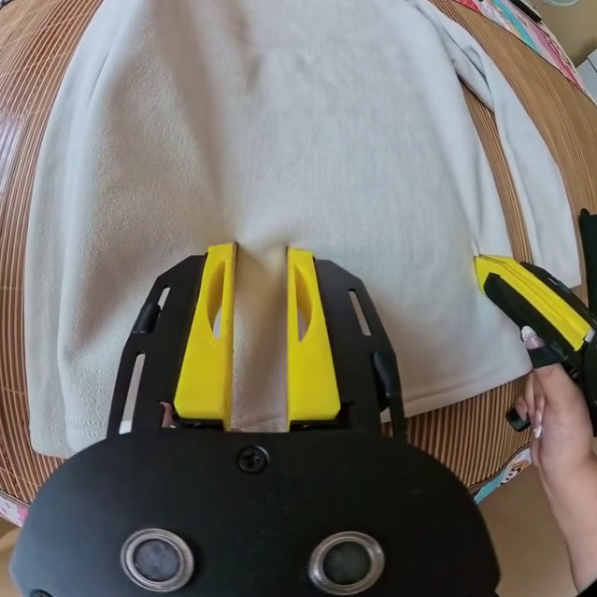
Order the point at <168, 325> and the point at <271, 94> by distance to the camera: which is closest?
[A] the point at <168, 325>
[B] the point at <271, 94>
[A] the point at <168, 325>
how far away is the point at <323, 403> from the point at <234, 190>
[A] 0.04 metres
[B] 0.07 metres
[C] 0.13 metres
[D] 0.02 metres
[C] 0.13 metres
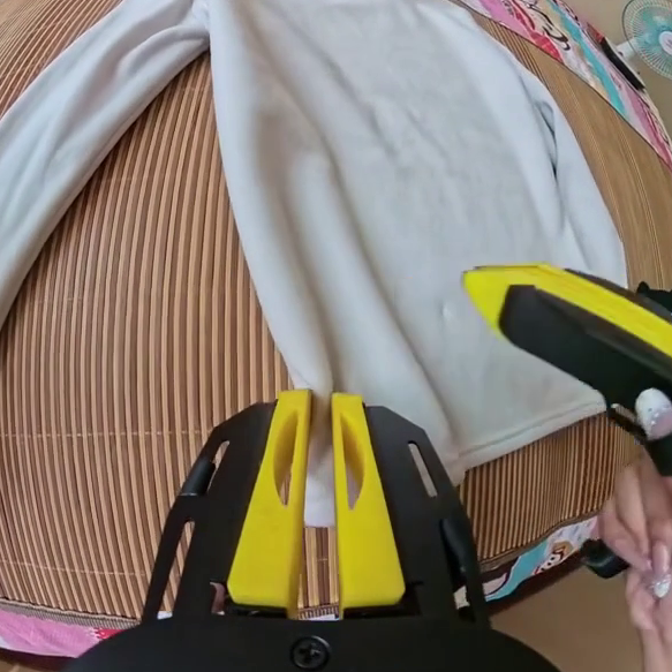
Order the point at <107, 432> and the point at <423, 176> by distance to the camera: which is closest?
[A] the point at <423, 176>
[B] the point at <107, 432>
[B] the point at <107, 432>
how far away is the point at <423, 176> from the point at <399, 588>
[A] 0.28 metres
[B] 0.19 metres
[A] 0.28 metres
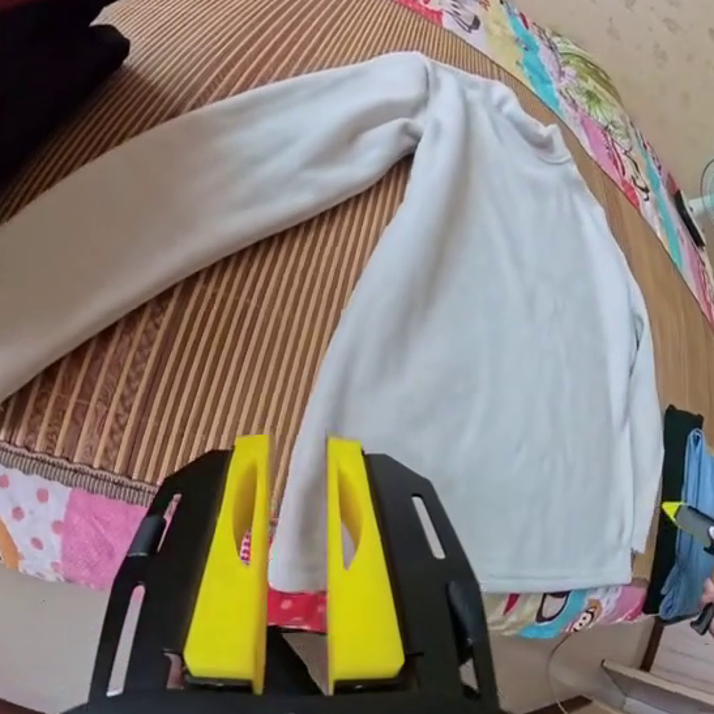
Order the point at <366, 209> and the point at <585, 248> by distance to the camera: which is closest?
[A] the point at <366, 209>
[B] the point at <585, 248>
[A] the point at <366, 209>
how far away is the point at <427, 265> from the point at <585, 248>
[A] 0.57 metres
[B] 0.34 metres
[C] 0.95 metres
[B] 0.34 metres
